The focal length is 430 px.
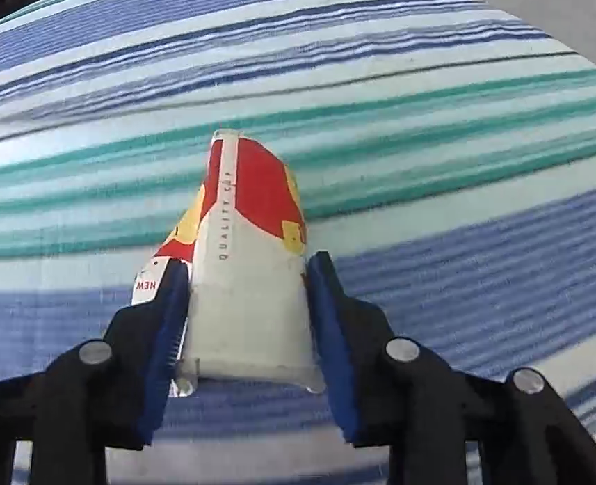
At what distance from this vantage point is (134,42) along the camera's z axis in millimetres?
201

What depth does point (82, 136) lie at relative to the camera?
17.2cm

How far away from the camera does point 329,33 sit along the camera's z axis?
7.61 inches

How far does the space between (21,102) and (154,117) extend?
8.9 centimetres

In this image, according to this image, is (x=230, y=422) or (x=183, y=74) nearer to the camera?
(x=230, y=422)

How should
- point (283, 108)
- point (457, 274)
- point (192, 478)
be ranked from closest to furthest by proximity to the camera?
point (192, 478) → point (457, 274) → point (283, 108)

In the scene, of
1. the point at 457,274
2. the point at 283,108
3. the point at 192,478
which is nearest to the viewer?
the point at 192,478

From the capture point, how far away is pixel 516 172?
0.15 m

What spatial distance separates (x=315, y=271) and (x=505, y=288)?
0.07 meters

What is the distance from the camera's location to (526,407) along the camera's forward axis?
2.72 inches

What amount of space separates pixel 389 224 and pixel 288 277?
0.05 m

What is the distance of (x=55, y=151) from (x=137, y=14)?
0.343 ft

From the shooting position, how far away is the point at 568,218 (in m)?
0.14

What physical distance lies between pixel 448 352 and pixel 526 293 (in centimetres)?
3.5

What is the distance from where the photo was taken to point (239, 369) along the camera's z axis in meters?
0.10

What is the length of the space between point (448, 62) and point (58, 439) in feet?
0.66

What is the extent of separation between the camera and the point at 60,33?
8.44 inches

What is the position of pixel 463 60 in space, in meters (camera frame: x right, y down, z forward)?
(0.082, -0.083, 0.181)

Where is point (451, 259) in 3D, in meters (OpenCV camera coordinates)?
(0.052, 0.007, 0.140)

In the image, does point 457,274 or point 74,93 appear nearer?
point 457,274

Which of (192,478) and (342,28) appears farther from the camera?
(342,28)

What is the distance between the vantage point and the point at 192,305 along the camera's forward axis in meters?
0.10

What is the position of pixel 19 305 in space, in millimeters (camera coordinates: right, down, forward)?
(-104, 28, 138)
